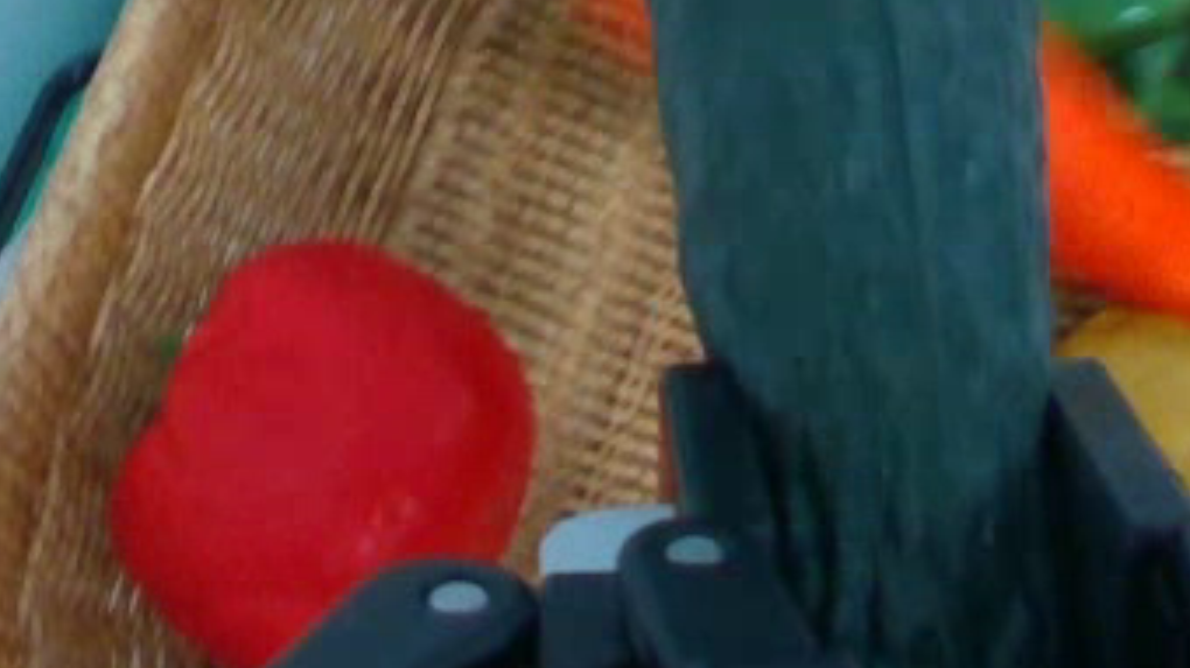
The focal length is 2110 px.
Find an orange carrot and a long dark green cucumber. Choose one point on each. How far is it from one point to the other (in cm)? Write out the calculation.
Orange carrot: pixel (1163, 229), depth ≈ 39.6 cm
Long dark green cucumber: pixel (827, 1), depth ≈ 16.1 cm
Offset across the image ≈ 9.5 cm
Depth offset = 39.6 - 16.1 = 23.5 cm
Straight-line distance = sqrt(offset across the image^2 + depth offset^2) = sqrt(9.5^2 + 23.5^2) = 25.3 cm
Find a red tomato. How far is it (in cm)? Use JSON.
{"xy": [323, 442], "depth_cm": 36.3}
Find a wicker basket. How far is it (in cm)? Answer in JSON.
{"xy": [127, 561], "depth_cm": 37.6}
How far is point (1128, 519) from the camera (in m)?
0.14
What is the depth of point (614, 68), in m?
0.46
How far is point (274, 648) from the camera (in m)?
0.36
